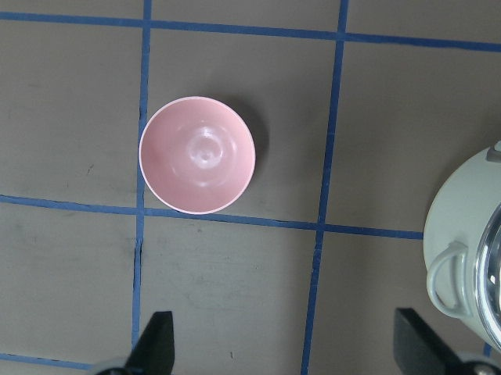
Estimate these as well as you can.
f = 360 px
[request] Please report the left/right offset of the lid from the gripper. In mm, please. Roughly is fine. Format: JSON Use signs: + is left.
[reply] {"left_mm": -207}
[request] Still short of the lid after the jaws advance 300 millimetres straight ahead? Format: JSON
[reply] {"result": false}
